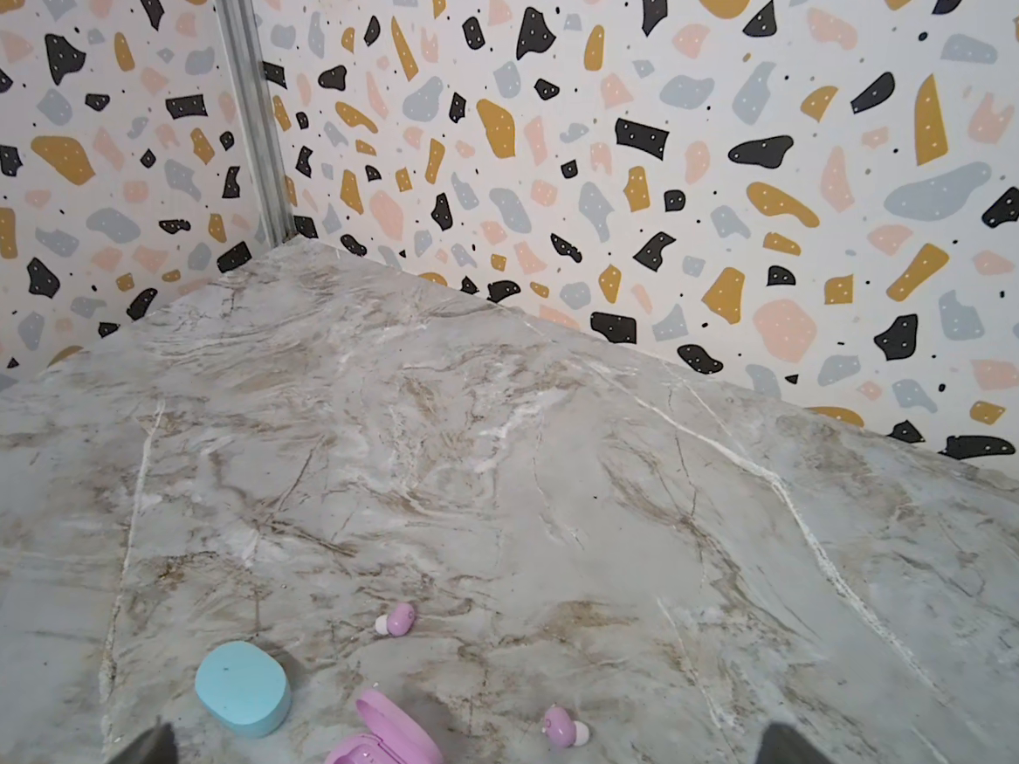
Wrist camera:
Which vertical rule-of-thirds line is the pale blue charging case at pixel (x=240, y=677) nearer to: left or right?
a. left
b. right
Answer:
a
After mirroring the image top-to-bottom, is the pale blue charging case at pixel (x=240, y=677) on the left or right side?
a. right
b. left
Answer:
b
